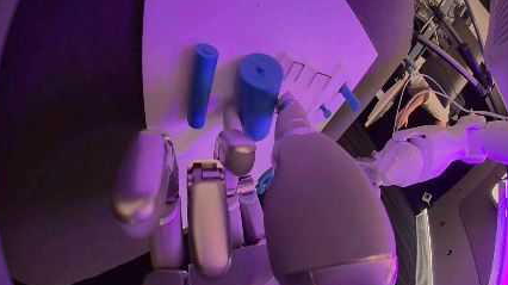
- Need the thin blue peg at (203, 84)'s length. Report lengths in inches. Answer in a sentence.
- The true length of the thin blue peg at (203, 84), not its pixel size, is 2.0 in.
